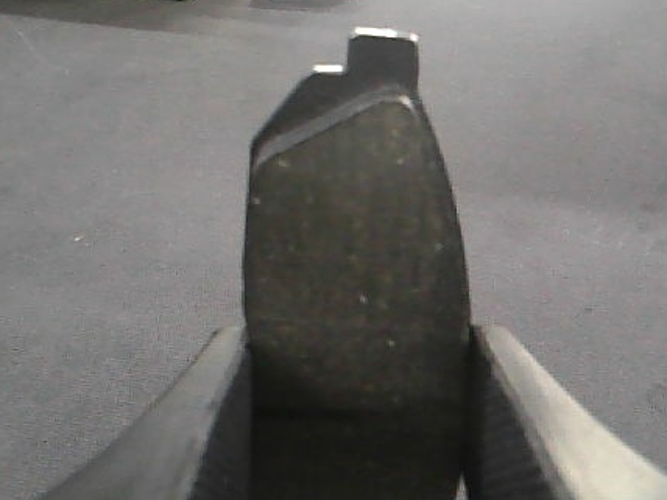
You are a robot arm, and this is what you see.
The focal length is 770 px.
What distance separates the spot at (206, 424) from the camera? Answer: 9.0 centimeters.
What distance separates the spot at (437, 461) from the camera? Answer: 12.5 centimeters.
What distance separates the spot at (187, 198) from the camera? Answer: 63.8 centimeters.
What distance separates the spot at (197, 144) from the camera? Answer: 71.3 centimeters.
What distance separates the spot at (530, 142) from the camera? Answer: 71.7 centimeters.
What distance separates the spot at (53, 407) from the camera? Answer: 46.0 centimeters.
